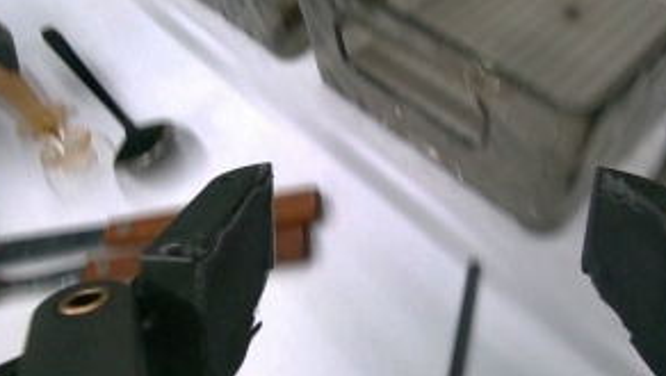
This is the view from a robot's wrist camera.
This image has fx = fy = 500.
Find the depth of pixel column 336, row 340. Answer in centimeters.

19.0 cm

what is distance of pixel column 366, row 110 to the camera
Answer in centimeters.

24.7 cm

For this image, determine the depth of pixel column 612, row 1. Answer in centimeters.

26.3 cm

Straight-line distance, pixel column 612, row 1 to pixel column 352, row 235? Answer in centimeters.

20.3 cm

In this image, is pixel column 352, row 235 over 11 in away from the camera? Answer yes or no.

no

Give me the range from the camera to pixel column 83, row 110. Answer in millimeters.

301 mm

